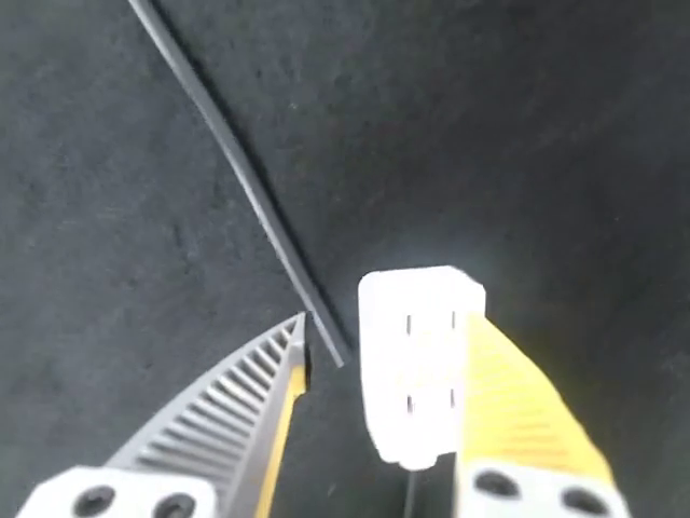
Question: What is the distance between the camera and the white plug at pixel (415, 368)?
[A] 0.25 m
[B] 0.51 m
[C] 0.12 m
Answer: [C] 0.12 m

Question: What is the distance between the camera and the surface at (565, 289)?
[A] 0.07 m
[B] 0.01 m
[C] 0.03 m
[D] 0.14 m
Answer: [D] 0.14 m

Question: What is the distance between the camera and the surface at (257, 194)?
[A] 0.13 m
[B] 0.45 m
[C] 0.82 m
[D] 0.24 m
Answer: [A] 0.13 m

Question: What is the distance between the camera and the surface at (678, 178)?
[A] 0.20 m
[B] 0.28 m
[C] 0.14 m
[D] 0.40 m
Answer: [C] 0.14 m

